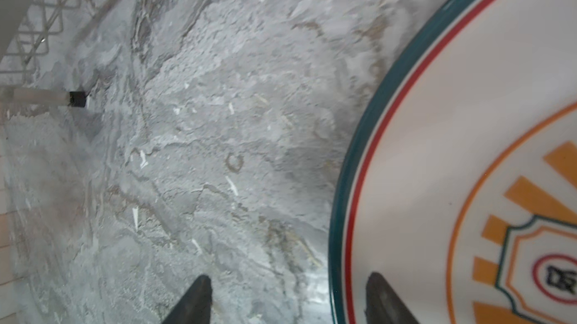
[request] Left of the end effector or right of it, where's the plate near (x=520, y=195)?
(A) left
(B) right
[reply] B
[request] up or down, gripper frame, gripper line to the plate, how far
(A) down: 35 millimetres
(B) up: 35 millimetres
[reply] B
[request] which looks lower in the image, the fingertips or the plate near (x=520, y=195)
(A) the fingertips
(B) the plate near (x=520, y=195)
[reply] A
